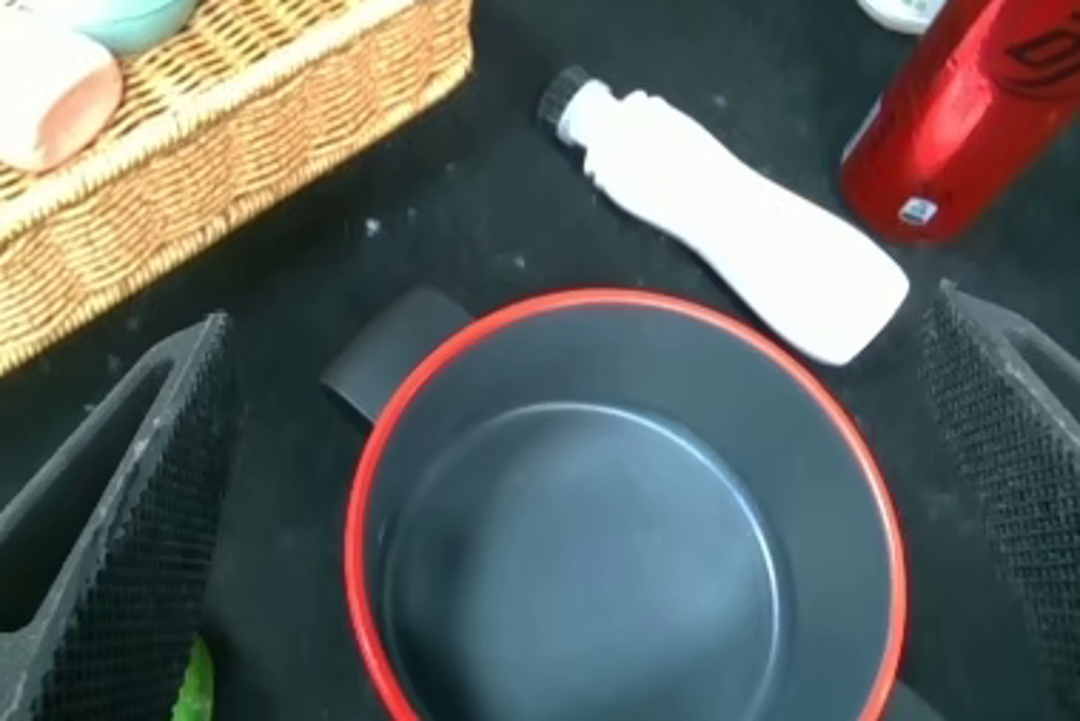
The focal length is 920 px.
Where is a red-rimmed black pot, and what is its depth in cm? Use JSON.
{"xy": [628, 554], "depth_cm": 30.4}
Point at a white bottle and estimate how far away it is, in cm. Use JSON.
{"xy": [799, 263], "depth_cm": 32.1}
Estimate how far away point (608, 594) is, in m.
0.30
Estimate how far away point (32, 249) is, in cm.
27.1
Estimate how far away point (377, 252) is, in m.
0.34
